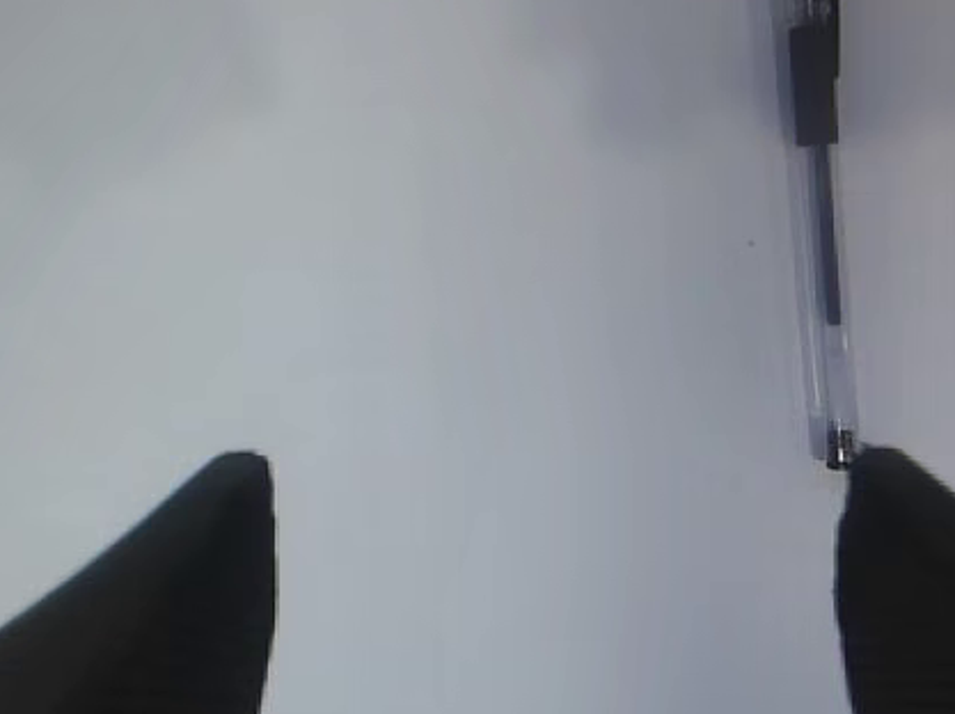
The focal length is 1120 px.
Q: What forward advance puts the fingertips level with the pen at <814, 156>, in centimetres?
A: approximately 17.3 cm
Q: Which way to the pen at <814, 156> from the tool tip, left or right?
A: right
